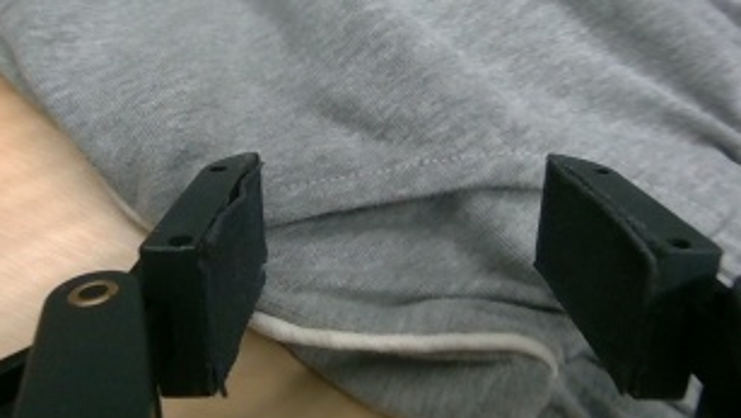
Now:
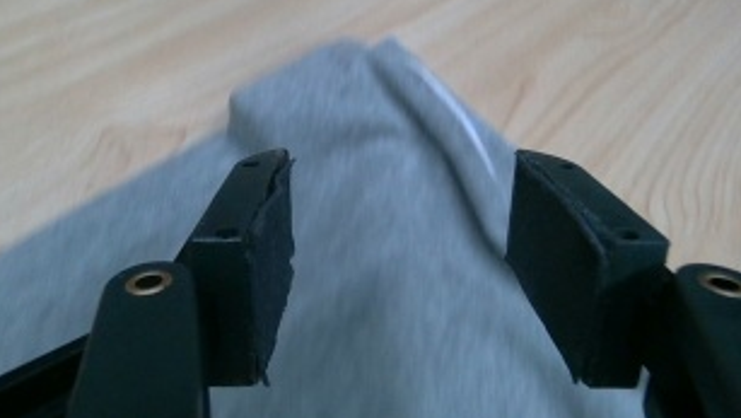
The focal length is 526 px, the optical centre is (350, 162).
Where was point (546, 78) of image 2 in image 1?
out of view
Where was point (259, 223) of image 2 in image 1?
on the gripper
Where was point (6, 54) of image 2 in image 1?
out of view
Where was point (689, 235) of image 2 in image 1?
out of view
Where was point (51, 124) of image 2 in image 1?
out of view
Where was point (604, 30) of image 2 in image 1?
out of view
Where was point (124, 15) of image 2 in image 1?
out of view
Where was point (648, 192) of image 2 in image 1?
out of view
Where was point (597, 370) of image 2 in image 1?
on the gripper
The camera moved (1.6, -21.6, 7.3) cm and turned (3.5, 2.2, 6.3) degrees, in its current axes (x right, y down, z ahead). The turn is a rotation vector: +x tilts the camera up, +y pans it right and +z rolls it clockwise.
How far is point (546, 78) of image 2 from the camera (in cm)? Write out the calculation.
Match in image 1: out of view, so can't triangulate
Depth by eye: about 22.9 cm
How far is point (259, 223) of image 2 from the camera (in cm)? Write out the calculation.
Match in image 1: it moves with the camera, so can't triangulate
Depth by eye: about 7.8 cm
